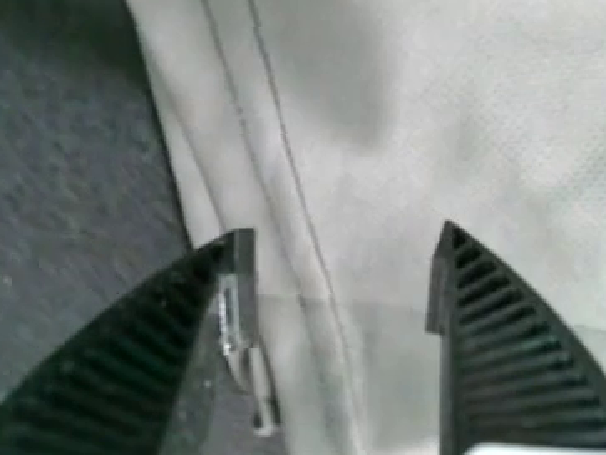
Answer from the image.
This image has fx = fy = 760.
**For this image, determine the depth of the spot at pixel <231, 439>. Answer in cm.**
21.7

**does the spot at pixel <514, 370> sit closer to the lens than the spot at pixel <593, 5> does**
Yep

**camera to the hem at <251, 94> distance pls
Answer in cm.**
15.2

